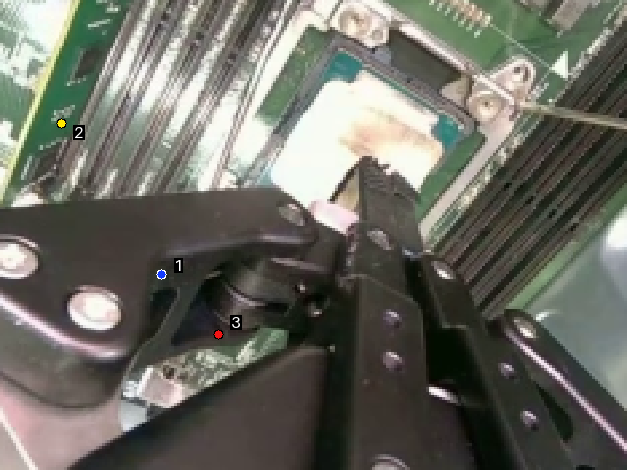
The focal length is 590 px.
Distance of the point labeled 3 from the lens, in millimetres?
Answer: 106
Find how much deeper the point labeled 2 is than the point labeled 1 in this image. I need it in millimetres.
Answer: 78
